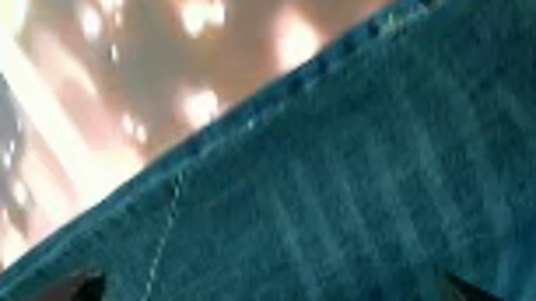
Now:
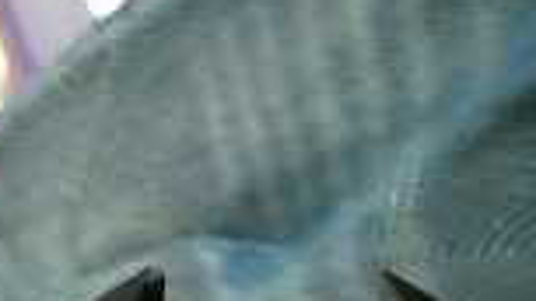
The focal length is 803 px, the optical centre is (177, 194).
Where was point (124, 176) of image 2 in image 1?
[198, 292]
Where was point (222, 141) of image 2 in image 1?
[300, 261]
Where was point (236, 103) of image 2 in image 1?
[312, 229]
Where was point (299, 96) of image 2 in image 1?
[375, 223]
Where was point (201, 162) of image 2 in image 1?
[279, 279]
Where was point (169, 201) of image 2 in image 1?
out of view
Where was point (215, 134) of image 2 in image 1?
[292, 255]
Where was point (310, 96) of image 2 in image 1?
[386, 224]
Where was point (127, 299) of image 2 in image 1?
on the gripper
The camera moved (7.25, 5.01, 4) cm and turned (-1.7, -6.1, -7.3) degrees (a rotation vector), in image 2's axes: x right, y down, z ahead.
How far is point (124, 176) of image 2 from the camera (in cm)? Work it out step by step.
Match in image 1: (198, 292)
Lens distortion: small
With the camera's turn undone = (198, 292) rotated by (1.7, 6.1, 7.3) degrees = (272, 276)
Parallax in x = 272 - 124 = 148 px
Pixels from centre = 272 - 177 = 95 px
Depth = (focal length * move right - pixels from centre * move ahead) / parallax = (803 * 7.25 - 95 * 4) / 148 = (5821.75 - 380) / 148 = 5441.75 / 148 = 36.8 cm
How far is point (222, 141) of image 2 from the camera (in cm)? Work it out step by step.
Match in image 1: (300, 261)
Lens distortion: small
With the camera's turn undone = (300, 261) rotated by (1.7, 6.1, 7.3) degrees = (380, 259)
Parallax in x = 380 - 222 = 158 px
Pixels from centre = 380 - 177 = 203 px
Depth = (focal length * move right - pixels from centre * move ahead) / parallax = (803 * 7.25 - 203 * 4) / 158 = (5821.75 - 812) / 158 = 5009.75 / 158 = 31.7 cm
